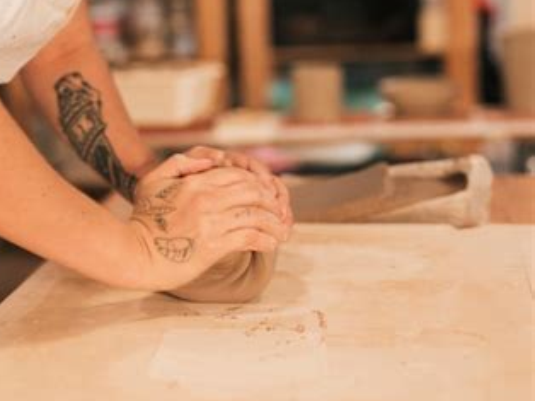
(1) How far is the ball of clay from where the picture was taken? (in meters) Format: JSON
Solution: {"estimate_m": 1.35}
